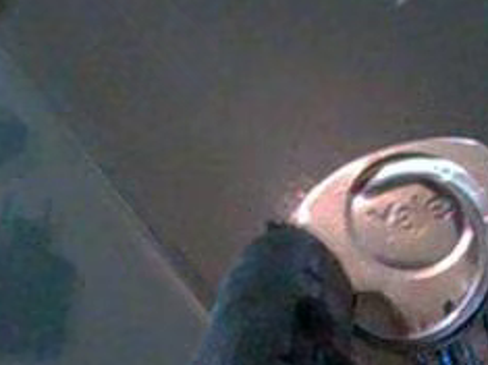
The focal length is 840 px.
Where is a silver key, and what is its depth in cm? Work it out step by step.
Pixel: (418, 216)
Edges: (371, 153), (473, 314)
Size in pixels = sqrt((473 - 371)**2 + (314 - 153)**2) = 191 px
True size ~ 2.4 cm
Distance from the camera = focal length * true size / size in pixels = 840 * 2.4 / 191 = 10.6 cm
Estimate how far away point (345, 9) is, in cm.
15.2
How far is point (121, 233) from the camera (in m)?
0.133
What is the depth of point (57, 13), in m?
0.164
